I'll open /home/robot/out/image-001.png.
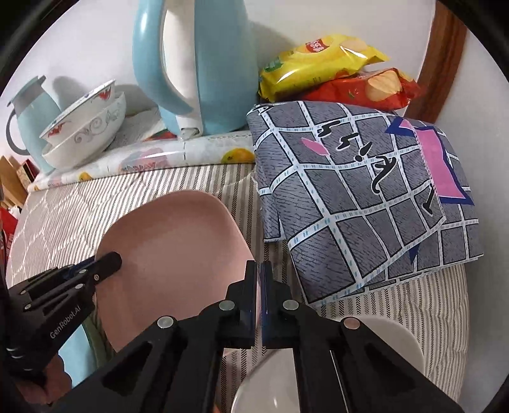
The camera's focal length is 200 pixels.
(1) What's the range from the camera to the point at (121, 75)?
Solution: 0.240 meters
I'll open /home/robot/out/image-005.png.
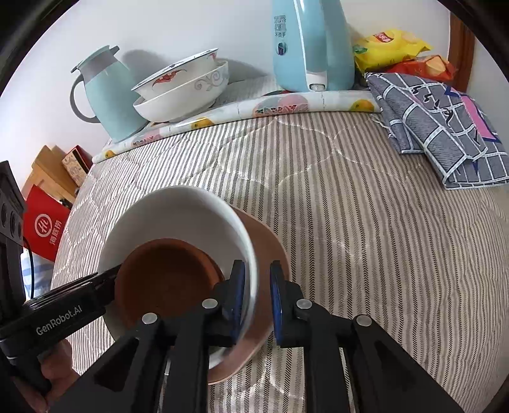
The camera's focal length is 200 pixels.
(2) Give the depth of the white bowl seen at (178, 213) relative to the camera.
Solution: 0.140 meters
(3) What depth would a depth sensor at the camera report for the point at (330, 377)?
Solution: 0.040 meters
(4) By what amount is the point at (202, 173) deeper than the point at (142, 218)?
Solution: 0.105 meters
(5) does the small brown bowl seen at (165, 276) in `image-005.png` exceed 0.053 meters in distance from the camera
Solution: Yes
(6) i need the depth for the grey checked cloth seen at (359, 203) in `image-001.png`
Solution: 0.136 meters
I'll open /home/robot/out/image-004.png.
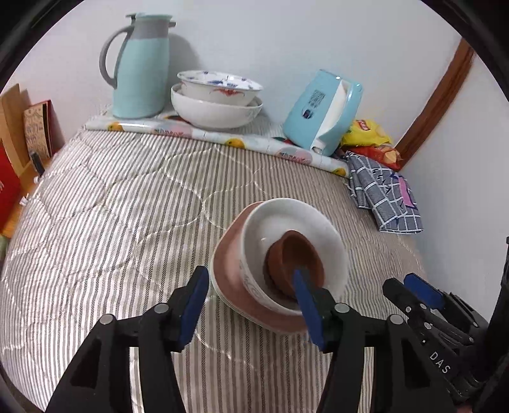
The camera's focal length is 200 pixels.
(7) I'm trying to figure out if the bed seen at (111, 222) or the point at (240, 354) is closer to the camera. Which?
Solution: The point at (240, 354)
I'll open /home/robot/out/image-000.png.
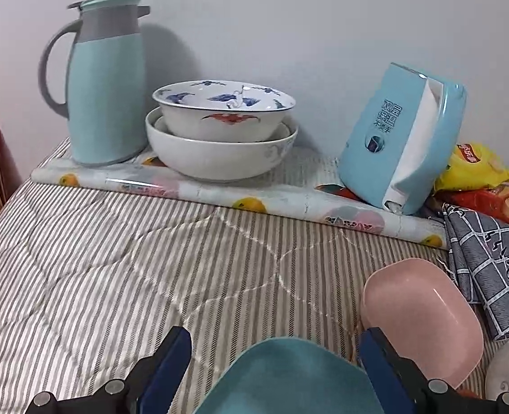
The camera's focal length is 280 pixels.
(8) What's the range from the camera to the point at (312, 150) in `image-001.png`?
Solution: 0.146 meters
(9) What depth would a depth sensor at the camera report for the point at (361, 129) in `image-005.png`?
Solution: 0.220 meters
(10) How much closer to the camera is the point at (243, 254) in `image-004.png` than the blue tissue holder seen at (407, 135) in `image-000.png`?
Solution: 0.132 meters
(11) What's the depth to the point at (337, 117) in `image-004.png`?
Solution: 0.313 meters
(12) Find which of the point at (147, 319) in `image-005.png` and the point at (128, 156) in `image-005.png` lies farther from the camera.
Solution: The point at (128, 156) in `image-005.png`
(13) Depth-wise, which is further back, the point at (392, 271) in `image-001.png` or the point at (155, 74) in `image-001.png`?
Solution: The point at (392, 271) in `image-001.png`
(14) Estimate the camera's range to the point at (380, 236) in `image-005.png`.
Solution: 0.154 meters
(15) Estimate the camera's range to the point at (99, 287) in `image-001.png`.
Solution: 0.119 meters
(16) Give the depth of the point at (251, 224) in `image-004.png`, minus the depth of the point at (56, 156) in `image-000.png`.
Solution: -0.194 meters
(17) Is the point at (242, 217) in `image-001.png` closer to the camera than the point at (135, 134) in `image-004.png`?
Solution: Yes
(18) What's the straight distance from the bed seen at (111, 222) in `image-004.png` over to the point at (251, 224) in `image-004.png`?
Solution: 0.182 meters
